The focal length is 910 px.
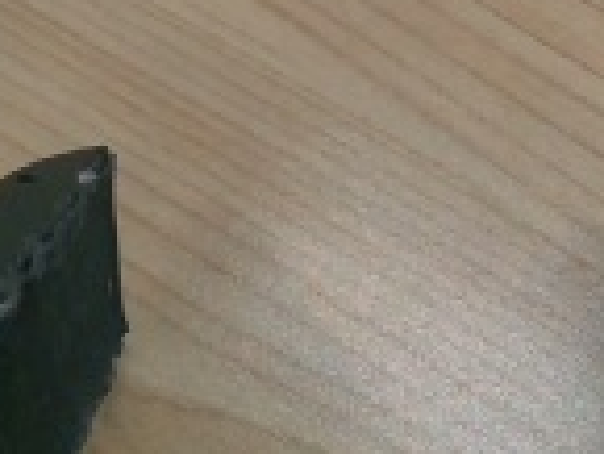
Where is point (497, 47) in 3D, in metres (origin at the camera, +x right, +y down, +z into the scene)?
(0.028, -0.025, 0.126)

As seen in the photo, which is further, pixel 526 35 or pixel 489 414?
pixel 526 35

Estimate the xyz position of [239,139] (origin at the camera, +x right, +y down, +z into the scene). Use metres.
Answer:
(-0.008, -0.012, 0.121)

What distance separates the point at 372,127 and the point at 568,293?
0.033m

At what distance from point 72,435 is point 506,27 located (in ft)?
0.270

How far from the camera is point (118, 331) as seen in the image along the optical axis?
0.106 metres

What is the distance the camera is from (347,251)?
0.371 feet

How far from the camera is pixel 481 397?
0.105m

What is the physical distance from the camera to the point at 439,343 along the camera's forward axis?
10.8cm

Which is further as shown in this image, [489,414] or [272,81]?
[272,81]

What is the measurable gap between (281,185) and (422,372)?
0.098ft

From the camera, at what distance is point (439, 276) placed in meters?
0.111

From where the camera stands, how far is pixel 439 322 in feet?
0.357

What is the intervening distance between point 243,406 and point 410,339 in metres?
0.021

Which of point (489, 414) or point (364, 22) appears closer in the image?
point (489, 414)

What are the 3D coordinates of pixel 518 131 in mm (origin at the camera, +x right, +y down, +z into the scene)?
(29, -13, 120)

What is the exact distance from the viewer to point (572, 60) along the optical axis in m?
0.125

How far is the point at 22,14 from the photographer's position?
0.131 metres

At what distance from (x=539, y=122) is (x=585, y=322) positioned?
0.093 ft

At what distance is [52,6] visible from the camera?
13.1 centimetres

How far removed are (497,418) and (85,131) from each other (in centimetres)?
6.4
